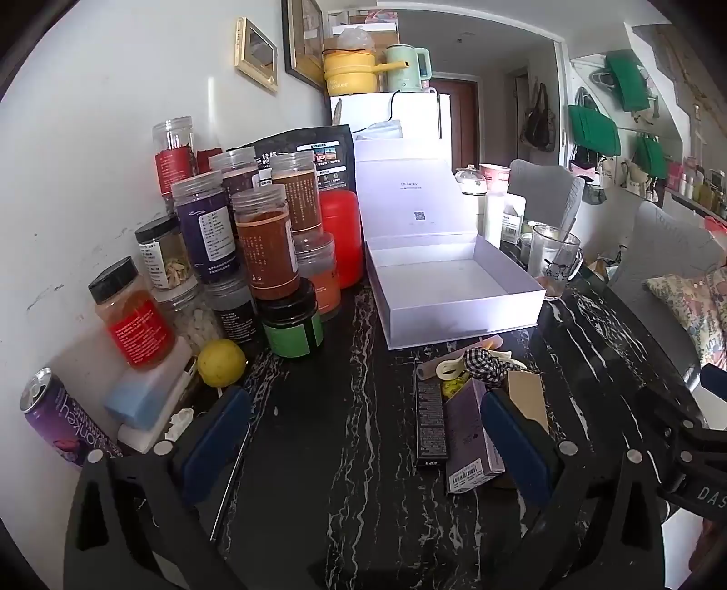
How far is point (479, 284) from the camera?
0.437 meters

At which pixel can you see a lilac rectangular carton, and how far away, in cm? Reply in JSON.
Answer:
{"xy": [468, 445], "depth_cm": 18.2}

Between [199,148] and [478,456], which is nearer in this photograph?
[478,456]

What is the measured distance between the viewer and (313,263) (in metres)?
0.339

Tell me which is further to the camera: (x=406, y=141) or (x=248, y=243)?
(x=406, y=141)

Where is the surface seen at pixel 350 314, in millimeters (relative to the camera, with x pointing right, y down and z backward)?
(-17, 11, -397)

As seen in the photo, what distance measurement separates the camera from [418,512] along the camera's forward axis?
17.0 cm

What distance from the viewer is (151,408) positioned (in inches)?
7.98

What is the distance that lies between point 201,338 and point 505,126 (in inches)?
140.09

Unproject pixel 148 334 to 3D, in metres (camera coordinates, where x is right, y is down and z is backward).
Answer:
(-0.207, 0.026, -0.212)

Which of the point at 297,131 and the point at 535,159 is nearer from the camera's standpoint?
the point at 297,131

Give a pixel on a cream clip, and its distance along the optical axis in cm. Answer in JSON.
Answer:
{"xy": [447, 370], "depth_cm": 24.8}

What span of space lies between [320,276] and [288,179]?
12.9cm

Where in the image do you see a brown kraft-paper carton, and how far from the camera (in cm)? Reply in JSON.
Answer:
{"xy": [530, 400], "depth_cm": 19.6}

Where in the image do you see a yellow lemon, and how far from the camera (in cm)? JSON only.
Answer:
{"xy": [221, 363], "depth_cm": 26.6}

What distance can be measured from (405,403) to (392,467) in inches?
2.85

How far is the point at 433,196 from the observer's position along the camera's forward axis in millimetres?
517

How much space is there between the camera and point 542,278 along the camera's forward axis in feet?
1.223

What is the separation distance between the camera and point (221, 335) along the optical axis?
312 mm

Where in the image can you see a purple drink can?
[50,418]

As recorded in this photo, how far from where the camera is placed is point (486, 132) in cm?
284.5

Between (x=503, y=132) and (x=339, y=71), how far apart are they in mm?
2675

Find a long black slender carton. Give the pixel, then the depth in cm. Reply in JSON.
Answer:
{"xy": [430, 418], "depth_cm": 22.5}
